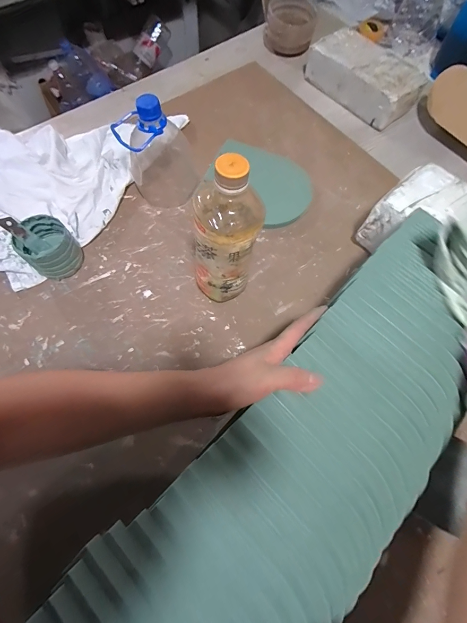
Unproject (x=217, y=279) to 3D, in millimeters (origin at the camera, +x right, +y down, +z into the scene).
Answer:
(-19, -38, 363)

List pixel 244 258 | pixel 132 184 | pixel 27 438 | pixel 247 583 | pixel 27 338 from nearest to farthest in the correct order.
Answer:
1. pixel 247 583
2. pixel 27 438
3. pixel 244 258
4. pixel 27 338
5. pixel 132 184

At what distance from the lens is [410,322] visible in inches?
12.17

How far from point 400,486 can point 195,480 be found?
175mm

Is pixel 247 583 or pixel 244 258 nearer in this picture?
pixel 247 583

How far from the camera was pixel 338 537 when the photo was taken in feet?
0.781

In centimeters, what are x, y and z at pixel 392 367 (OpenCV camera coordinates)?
(15.2, 5.4, 29.3)

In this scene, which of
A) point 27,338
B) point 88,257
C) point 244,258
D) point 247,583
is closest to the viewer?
point 247,583

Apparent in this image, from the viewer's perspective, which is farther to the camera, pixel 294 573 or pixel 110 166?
pixel 110 166

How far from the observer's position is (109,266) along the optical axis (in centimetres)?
44.7

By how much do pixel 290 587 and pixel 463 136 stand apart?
0.686m

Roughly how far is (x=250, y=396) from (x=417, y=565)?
273mm

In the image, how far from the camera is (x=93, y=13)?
125.5 centimetres

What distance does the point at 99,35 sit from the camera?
1.278 m

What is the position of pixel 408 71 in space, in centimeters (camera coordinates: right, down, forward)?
(31.1, -42.6, 54.2)

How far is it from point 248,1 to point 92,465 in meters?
1.580

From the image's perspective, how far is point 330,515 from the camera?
0.241 meters

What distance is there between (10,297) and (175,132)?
36.8 cm

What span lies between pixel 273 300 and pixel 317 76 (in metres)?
0.485

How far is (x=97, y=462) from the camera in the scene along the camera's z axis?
1.141ft

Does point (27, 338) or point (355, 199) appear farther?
point (355, 199)

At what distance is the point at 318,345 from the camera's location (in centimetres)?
29.8

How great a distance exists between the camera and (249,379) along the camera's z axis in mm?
265
